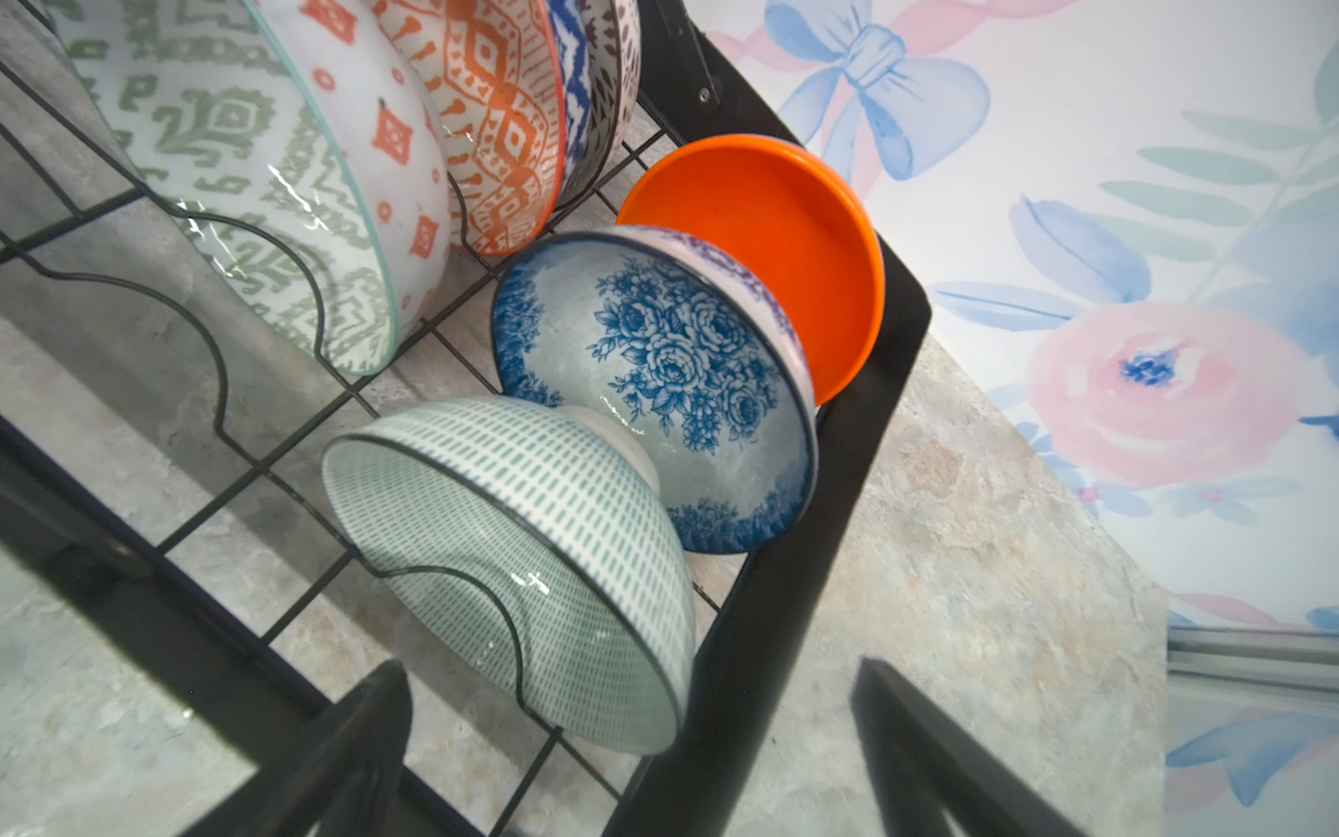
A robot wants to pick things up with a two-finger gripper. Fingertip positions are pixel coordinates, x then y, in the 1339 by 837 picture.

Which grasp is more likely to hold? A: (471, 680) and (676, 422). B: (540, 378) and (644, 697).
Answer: A

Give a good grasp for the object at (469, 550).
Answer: [[414, 633], [684, 437]]

